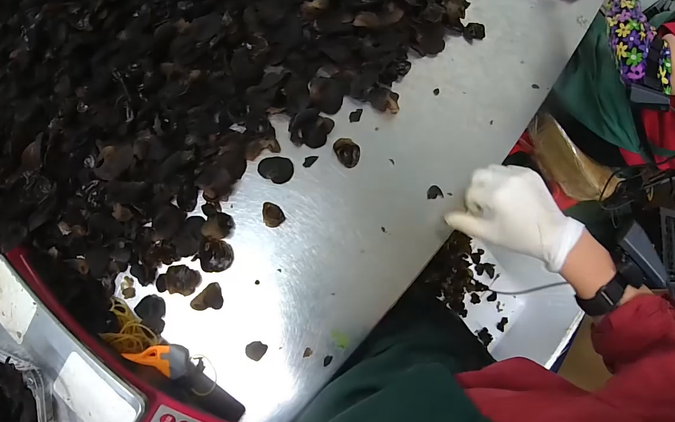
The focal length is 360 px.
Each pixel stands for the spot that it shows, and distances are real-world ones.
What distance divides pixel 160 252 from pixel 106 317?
0.101 m

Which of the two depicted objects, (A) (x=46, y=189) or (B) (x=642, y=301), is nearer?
(B) (x=642, y=301)

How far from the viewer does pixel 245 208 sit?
1.251 ft

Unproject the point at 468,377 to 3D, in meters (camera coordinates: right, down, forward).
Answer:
(0.104, 0.128, 0.248)

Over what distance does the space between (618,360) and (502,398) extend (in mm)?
144

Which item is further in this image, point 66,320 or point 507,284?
point 507,284

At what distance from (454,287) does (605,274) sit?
96.3 centimetres

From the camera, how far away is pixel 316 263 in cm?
37.7

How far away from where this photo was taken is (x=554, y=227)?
0.310 m

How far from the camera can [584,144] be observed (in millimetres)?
707

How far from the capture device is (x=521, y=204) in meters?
0.322

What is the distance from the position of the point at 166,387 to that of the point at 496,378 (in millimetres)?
322

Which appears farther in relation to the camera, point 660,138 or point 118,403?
point 660,138

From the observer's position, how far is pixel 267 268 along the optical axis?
0.371m

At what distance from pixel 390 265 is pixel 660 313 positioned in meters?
0.303

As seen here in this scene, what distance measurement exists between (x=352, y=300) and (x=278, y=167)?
162mm

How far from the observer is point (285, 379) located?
1.144 feet

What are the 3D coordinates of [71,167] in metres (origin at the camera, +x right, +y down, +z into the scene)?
(-0.304, -0.059, 0.332)

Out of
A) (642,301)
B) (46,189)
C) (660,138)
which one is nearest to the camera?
(642,301)

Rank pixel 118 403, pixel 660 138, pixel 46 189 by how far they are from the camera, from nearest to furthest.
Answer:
pixel 118 403 → pixel 46 189 → pixel 660 138

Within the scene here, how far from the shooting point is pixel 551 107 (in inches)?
28.21

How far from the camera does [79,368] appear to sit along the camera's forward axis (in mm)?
225

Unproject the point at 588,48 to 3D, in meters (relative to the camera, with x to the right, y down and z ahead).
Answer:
(0.542, -0.374, 0.595)
